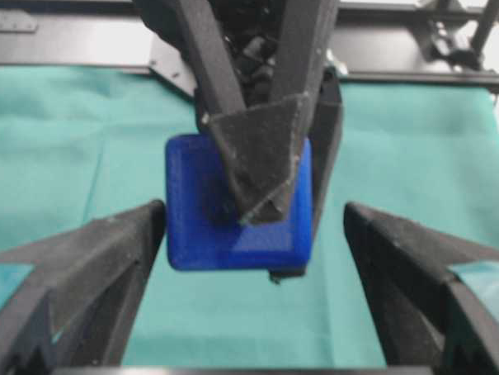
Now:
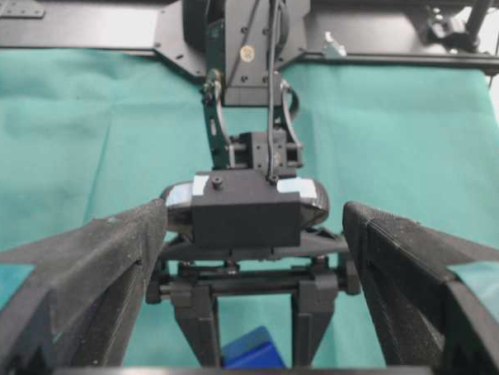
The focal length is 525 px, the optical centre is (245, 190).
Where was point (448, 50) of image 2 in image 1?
[452, 68]
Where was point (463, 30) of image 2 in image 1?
[467, 46]
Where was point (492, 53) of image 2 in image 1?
[498, 71]
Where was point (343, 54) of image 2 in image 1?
[344, 72]
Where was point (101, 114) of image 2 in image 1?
[94, 135]
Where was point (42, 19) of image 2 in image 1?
[35, 34]
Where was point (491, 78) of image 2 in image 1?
[496, 96]
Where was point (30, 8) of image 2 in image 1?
[23, 22]
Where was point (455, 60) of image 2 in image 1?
[459, 79]
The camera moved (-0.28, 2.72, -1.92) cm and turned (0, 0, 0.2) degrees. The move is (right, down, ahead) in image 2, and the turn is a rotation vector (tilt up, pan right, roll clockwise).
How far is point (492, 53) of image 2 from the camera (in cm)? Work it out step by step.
Same point in image 1: (498, 71)
Lens distortion: small
With the camera's turn undone = (498, 71) rotated by (0, 0, -0.2) degrees = (498, 70)
Disparity in y = 70 - 53 = 17 px
Pixels from centre = 70 - 190 = -120 px
Depth = (focal length × move down - pixels from centre × move ahead) / disparity = (525 × 2.72 - (-120) × (-1.92)) / 17 = (1428 - 230.4) / 17 = 1197.6 / 17 = 70.4 cm
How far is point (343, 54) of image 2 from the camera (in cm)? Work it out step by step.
Same point in image 1: (344, 72)
Lens distortion: small
With the camera's turn undone = (344, 72) rotated by (0, 0, -0.2) degrees = (344, 72)
Disparity in y = 72 - 54 = 18 px
Pixels from centre = 72 - 190 = -118 px
Depth = (focal length × move down - pixels from centre × move ahead) / disparity = (525 × 2.72 - (-118) × (-1.92)) / 18 = (1428 - 226.56) / 18 = 1201.44 / 18 = 66.7 cm
